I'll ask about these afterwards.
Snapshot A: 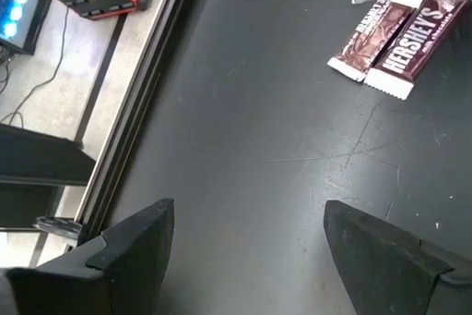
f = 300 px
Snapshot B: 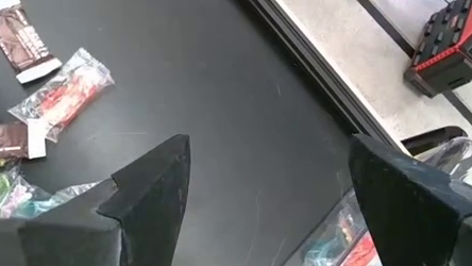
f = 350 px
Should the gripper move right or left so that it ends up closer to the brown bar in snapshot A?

Right.

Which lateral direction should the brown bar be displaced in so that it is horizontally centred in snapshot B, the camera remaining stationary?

Right.

